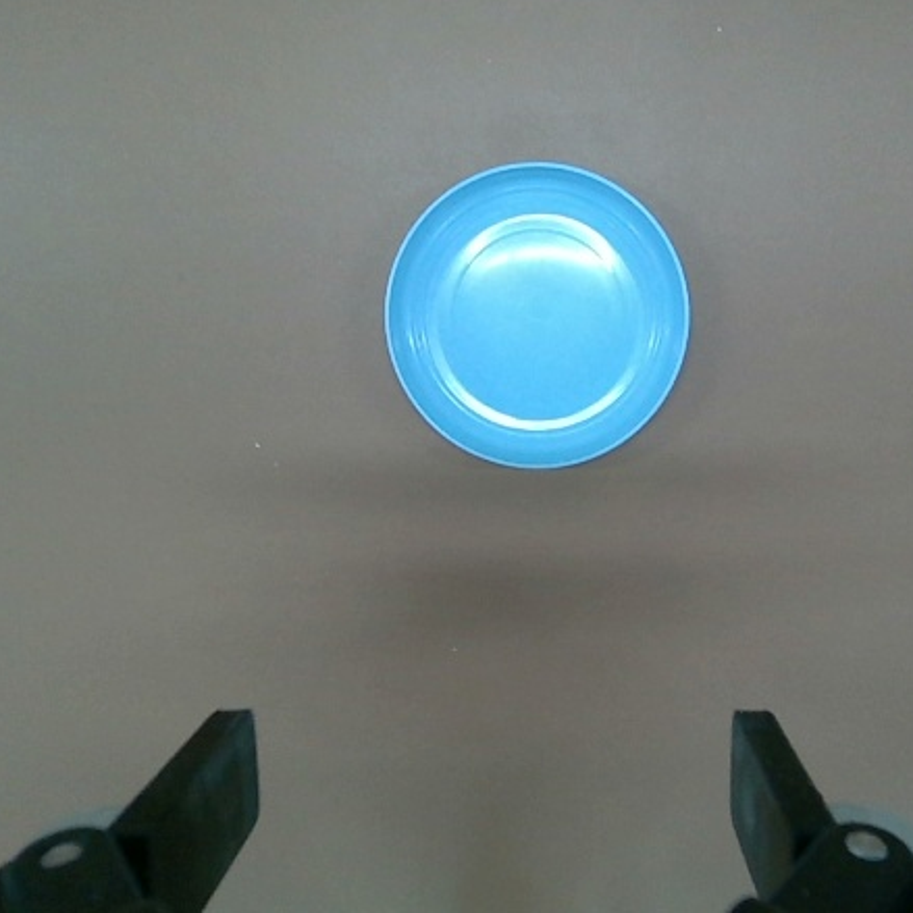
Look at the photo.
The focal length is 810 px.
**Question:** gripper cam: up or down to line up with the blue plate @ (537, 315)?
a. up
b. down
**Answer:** a

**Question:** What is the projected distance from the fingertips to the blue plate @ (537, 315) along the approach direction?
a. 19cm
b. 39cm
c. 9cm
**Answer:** b

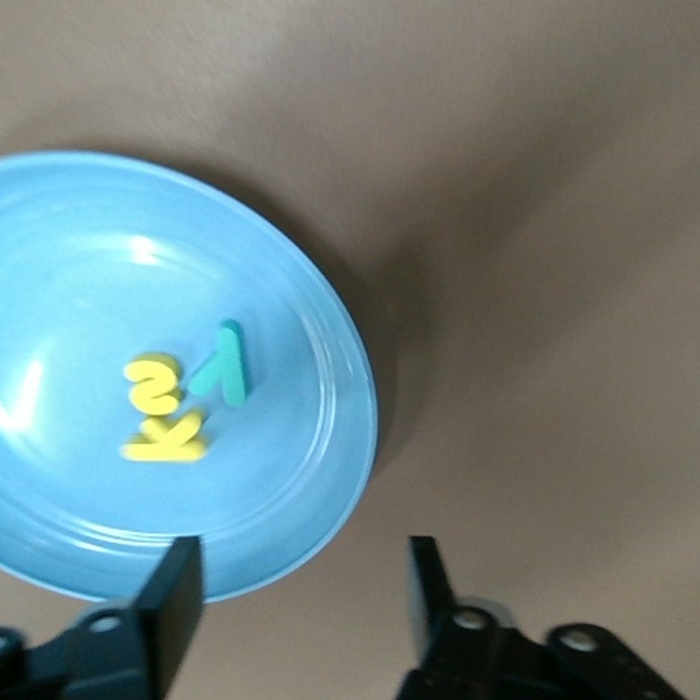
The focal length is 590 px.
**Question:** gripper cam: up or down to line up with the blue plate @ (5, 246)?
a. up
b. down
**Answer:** a

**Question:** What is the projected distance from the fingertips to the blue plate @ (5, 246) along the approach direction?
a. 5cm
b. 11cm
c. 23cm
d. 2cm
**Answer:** a

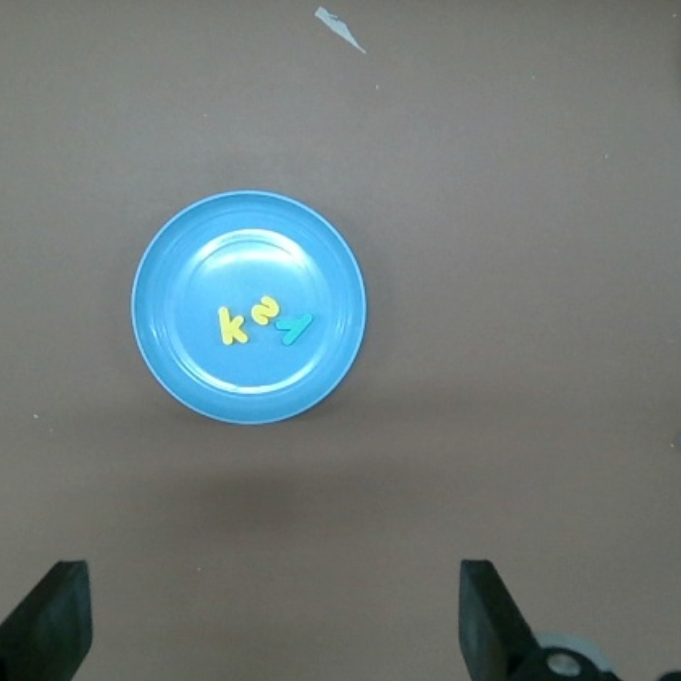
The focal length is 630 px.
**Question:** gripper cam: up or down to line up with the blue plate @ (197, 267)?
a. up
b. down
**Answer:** a

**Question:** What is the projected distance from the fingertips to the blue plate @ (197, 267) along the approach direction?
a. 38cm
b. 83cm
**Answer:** a

